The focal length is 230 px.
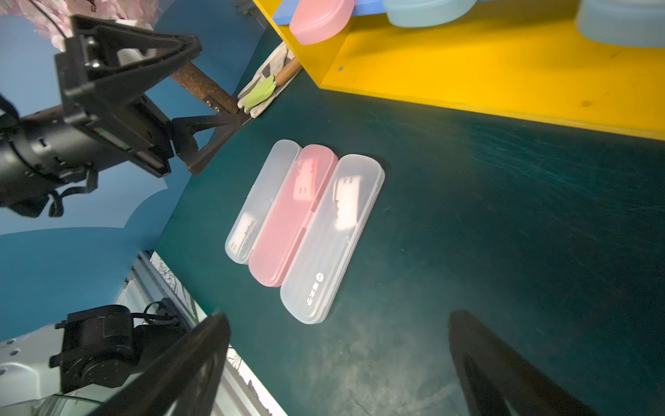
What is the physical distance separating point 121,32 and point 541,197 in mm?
374

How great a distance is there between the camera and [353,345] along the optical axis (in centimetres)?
26.6

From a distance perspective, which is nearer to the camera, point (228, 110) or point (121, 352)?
point (121, 352)

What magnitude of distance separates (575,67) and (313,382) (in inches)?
17.05

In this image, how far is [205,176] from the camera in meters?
0.59

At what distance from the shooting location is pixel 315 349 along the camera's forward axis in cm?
28.8

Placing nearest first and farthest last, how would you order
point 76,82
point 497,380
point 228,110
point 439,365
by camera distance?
1. point 497,380
2. point 76,82
3. point 439,365
4. point 228,110

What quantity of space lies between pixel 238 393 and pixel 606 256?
17.06 inches

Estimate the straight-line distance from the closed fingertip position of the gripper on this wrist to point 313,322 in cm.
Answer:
21.2

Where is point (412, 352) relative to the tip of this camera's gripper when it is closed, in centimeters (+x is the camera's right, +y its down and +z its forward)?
(8.0, 9.7, 14.0)

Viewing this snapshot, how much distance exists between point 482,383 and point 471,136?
26.4cm

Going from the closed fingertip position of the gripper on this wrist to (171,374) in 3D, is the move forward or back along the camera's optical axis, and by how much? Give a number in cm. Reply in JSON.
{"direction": "back", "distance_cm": 3.2}

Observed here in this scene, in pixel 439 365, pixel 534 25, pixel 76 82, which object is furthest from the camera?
pixel 534 25

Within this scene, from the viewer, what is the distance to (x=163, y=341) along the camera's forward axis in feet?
1.25

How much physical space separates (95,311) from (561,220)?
1.855ft

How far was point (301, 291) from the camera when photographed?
30.8 cm

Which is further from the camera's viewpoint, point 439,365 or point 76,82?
point 439,365

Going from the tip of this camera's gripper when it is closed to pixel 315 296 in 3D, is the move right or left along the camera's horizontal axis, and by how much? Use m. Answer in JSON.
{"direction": "left", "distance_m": 0.023}

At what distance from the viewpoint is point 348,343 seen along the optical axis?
27.0cm

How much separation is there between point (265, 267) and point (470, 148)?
0.32 m

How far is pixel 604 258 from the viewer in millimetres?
191

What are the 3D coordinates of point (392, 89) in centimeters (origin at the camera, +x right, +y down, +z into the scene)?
(9.3, -15.3, 36.2)

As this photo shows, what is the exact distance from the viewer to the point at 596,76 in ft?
0.76

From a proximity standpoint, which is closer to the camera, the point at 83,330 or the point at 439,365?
the point at 439,365

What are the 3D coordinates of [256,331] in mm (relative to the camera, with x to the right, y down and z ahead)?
(-112, 187, 343)

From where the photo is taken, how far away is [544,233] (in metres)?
0.22

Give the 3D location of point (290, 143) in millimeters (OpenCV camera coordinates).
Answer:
(-80, -91, 436)
